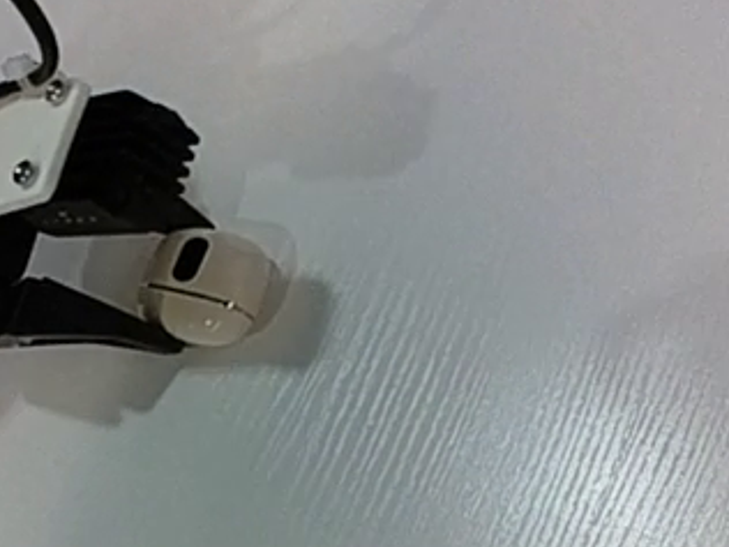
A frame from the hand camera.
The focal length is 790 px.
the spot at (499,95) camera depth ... 0.305 m
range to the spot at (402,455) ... 0.263 m
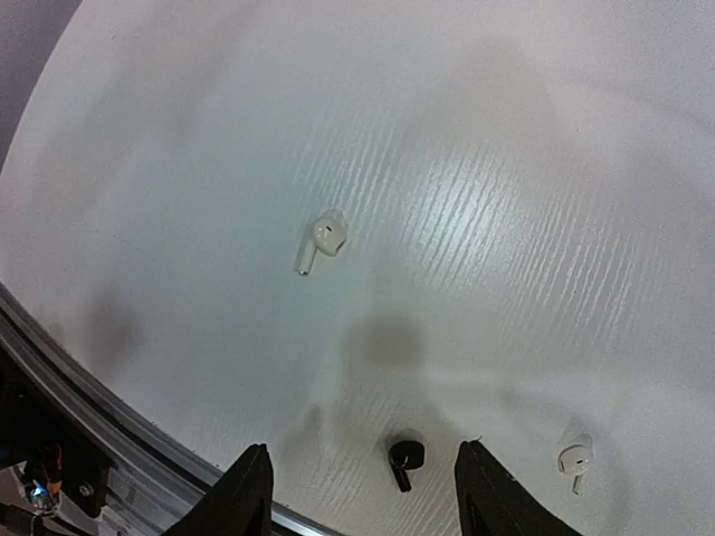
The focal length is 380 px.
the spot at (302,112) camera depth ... 0.195 m
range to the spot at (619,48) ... 0.166 m
